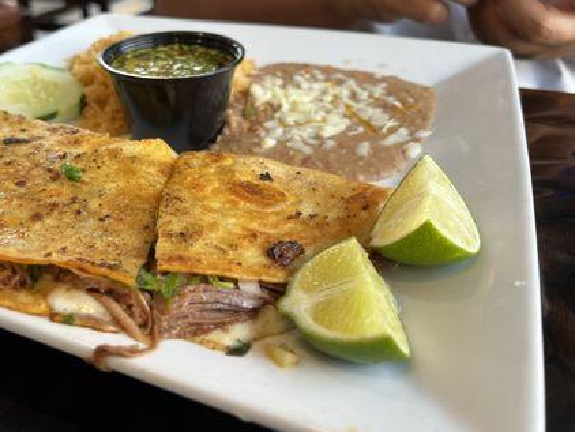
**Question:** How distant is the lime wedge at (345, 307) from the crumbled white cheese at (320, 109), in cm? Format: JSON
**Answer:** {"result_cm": 18.2}

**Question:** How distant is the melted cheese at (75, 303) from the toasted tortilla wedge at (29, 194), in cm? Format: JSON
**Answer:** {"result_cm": 6.2}

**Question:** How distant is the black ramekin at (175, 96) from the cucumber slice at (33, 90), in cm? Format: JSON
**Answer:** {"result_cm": 9.7}

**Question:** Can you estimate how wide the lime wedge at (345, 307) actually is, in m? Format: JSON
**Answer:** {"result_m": 0.032}

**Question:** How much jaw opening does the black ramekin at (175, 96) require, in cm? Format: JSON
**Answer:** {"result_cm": 6.6}

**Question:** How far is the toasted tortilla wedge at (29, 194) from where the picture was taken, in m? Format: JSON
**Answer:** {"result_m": 0.337}

